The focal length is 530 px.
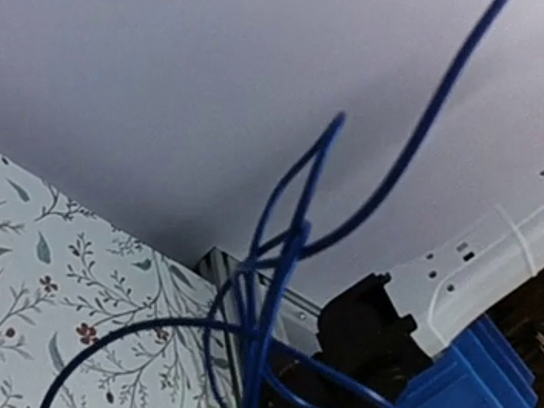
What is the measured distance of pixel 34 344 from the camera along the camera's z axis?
302 millimetres

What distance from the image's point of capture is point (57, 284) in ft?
1.180

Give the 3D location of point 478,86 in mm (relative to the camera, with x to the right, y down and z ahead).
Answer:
(236, -130, 556)

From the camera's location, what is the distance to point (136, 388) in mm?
344

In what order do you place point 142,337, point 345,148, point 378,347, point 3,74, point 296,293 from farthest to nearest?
point 296,293
point 345,148
point 3,74
point 142,337
point 378,347

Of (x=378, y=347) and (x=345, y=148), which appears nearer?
(x=378, y=347)

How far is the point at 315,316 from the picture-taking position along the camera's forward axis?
2.155ft

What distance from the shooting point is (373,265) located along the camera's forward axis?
0.671m

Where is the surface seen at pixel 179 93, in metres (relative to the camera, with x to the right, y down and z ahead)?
(-0.087, -0.105, 0.485)

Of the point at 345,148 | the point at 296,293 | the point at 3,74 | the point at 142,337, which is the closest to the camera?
the point at 142,337

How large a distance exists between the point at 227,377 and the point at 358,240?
272 mm

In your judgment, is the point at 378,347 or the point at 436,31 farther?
the point at 436,31

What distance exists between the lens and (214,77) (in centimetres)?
48.4

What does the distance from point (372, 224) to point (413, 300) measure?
270 millimetres

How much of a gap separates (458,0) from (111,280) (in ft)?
1.412

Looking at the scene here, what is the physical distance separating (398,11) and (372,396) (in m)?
0.356

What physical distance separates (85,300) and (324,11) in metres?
0.332

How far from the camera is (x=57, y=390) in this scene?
291 millimetres

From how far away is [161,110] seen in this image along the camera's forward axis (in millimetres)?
491

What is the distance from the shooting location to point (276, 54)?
486 mm

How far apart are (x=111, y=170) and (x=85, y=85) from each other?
0.094 metres

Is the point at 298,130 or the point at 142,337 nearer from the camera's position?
the point at 142,337

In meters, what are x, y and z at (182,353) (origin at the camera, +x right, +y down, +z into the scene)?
(-0.072, 0.122, 0.413)
